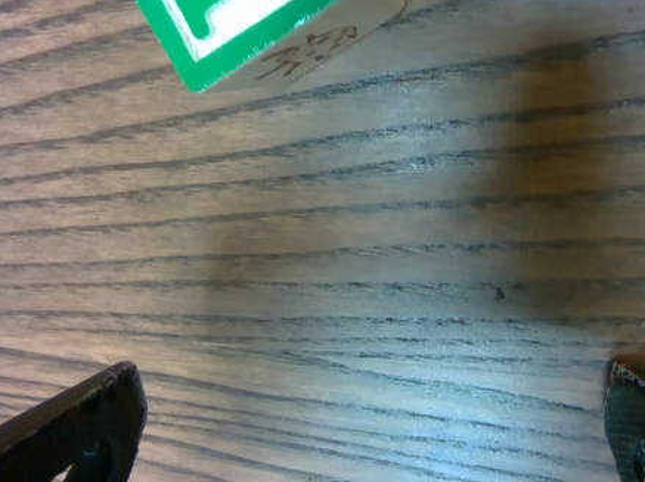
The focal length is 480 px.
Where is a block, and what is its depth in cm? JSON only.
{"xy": [256, 12], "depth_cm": 6.3}
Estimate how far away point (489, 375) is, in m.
0.104
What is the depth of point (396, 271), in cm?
10.3
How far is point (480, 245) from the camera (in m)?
0.097
